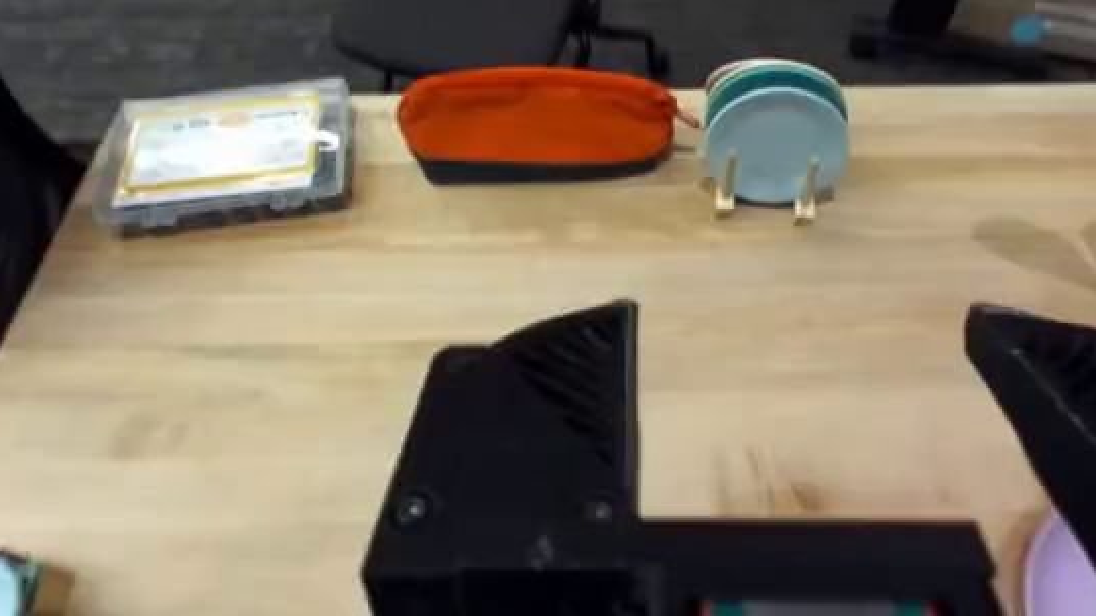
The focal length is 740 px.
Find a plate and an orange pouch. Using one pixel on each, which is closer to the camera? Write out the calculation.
Plate: pixel (1056, 576), depth: about 48.0 cm
Orange pouch: pixel (539, 118), depth: about 61.5 cm
Comparison: 48.0 < 61.5
Closer to the camera: plate
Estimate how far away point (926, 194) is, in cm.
65.2
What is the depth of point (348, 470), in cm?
52.3
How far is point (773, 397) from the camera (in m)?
0.550
